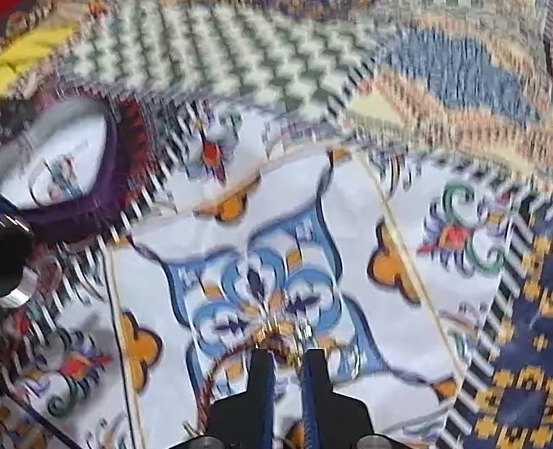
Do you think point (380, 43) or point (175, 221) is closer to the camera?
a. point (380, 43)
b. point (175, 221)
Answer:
b. point (175, 221)
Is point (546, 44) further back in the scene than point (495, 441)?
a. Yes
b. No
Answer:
a. Yes
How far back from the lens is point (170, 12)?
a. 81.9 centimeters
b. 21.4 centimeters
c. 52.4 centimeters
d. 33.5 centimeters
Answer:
d. 33.5 centimeters
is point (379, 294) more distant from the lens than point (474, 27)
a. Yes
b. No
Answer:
b. No
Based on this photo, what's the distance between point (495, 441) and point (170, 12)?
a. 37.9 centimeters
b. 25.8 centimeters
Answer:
a. 37.9 centimeters
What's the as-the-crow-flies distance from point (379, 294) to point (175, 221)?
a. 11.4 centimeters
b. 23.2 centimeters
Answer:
a. 11.4 centimeters
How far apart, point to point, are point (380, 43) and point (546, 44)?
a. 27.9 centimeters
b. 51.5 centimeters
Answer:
a. 27.9 centimeters
